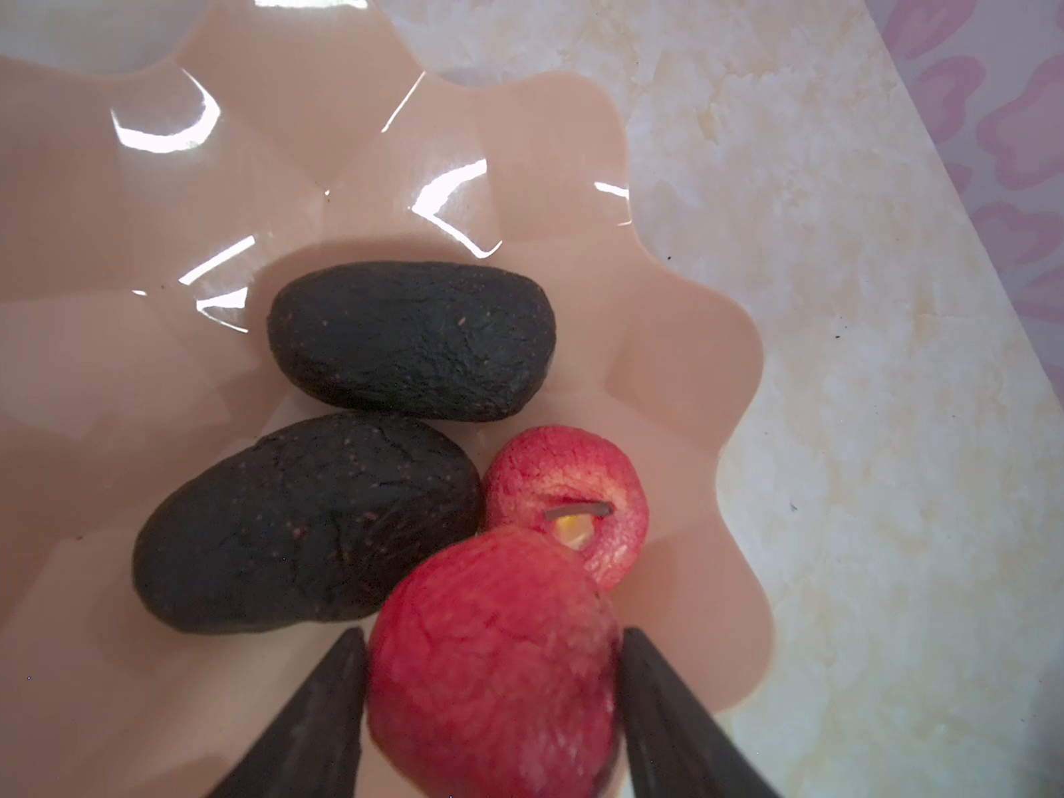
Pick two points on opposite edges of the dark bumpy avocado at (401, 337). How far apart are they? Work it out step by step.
True size ≈ 8.7 cm
Edge pixels: (268, 326), (552, 350)
Apparent size = √((552 − 268)² + (350 − 326)²) = 285 px
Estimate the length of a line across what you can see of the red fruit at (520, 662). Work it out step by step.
True size ≈ 4.6 cm
Edge pixels: (370, 662), (616, 662)
Apparent size = 616 − 370 = 246 px
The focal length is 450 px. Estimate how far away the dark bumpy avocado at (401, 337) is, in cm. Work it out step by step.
Depth = focal length × true size / apparent size = 450 × 8.7 / 285 = 13.7 cm
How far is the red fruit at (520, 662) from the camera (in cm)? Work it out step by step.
Depth = focal length × true size / apparent size = 450 × 4.6 / 246 = 8.4 cm
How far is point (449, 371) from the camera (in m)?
0.136
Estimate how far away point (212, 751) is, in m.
0.119
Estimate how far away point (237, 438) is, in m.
0.149
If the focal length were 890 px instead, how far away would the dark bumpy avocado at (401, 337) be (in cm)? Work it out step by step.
Depth = focal length × true size / apparent size = 890 × 8.7 / 285 = 27.2 cm
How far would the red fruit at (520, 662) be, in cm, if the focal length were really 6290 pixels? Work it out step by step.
Depth = focal length × true size / apparent size = 6290 × 4.6 / 246 = 117.6 cm
